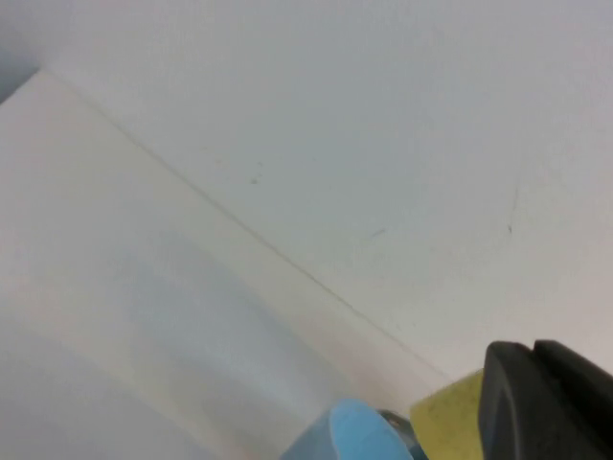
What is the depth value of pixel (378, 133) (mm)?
The distance from the camera to pixel (378, 133) is 547 mm.
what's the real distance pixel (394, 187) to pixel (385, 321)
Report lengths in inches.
The actual distance between pixel (394, 187) and pixel (385, 321) is close to 7 in.
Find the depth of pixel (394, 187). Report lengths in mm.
In camera coordinates, pixel (394, 187) has a depth of 575 mm.
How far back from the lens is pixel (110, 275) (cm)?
In camera coordinates, pixel (110, 275) has a depth of 40 cm.
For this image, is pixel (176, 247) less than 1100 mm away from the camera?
Yes.
